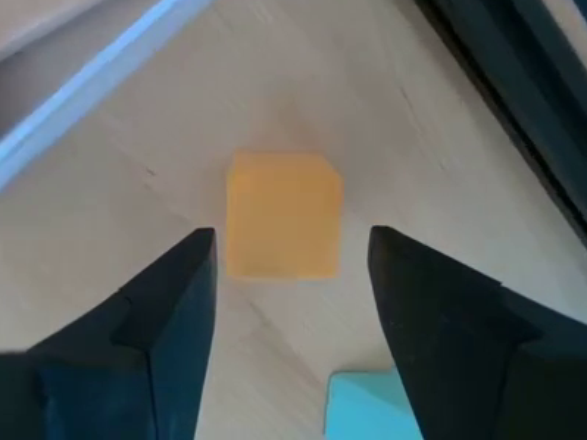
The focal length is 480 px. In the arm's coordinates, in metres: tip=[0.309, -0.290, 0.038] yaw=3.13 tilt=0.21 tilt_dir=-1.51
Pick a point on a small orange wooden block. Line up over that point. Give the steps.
Small orange wooden block: at (284, 184)
Going straight down, the gripper lands at: (284, 229)
Error right in the picture ~ 0.000 m
Error up in the picture ~ 0.012 m
Picture right, in the arm's axes = (cos(yaw), sin(yaw)) = (cos(3.13), sin(3.13)) = (-1.000, 0.012)
Picture up, in the arm's axes = (-sin(yaw), cos(yaw)) = (-0.012, -1.000)
Move = error right * picture right + error up * picture up = 0.000 * (-1.000, 0.012) + 0.012 * (-0.012, -1.000) = (0.000, -0.012) m
Goal = tip + move = (0.309, -0.290) + (0.000, -0.012) = (0.309, -0.302) m
Length of the move = sqrt(0.000**2 + (-0.012)**2) = 0.012 m
Lined up before moving (within 0.02 m)? 0.012 < 0.02, so yes
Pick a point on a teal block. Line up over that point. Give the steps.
Teal block: at (370, 412)
Going straight down, the gripper lands at: (284, 229)
Error right in the picture ~ 0.033 m
Error up in the picture ~ -0.073 m
Picture right, in the arm's axes = (cos(yaw), sin(yaw)) = (cos(3.13), sin(3.13)) = (-1.000, 0.012)
Picture up, in the arm's axes = (-sin(yaw), cos(yaw)) = (-0.012, -1.000)
Move = error right * picture right + error up * picture up = 0.033 * (-1.000, 0.012) + (-0.073) * (-0.012, -1.000) = (-0.032, 0.073) m
Goal = tip + move = (0.309, -0.290) + (-0.032, 0.073) = (0.277, -0.217) m
Length of the move = sqrt((-0.032)**2 + 0.073**2) = 0.080 m
Lined up before moving (within 0.02 m)? 0.080 >= 0.02, so no
